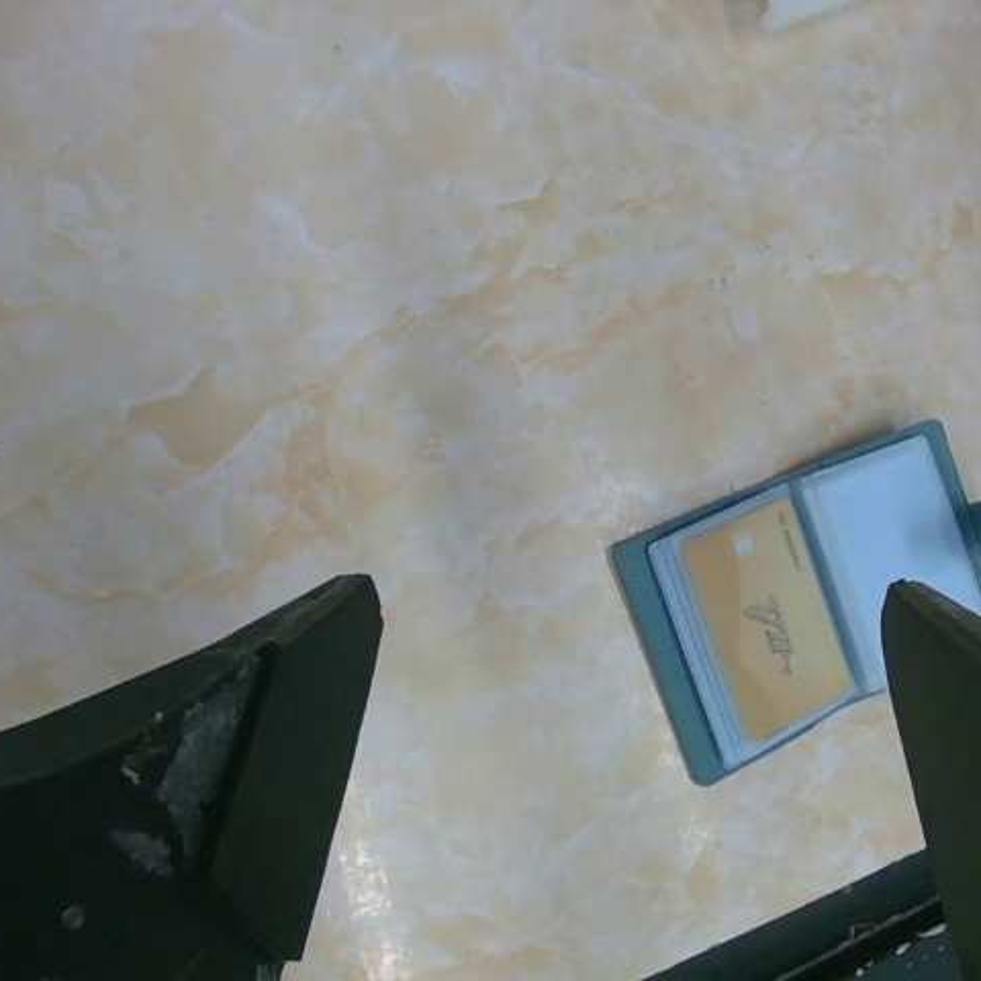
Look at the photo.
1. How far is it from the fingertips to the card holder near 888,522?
25.1 cm.
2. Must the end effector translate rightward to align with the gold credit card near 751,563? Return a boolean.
True
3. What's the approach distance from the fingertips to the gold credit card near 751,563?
12.7 cm.
